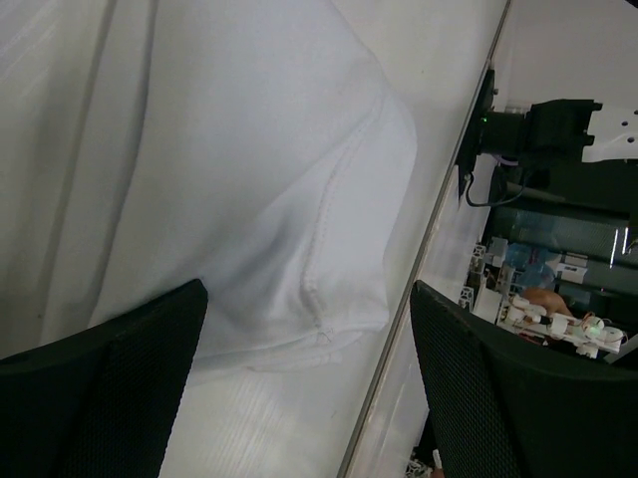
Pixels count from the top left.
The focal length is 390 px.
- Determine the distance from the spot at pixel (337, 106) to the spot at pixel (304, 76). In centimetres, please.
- 2.3 cm.
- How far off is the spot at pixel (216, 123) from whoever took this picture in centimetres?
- 12.8 cm.
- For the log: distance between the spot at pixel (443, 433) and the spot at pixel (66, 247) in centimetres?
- 11.6 cm.
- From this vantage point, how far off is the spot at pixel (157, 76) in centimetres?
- 11.3 cm.
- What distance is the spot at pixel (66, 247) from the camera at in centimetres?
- 10.4 cm.
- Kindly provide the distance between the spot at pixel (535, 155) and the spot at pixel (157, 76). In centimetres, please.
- 56.2 cm.
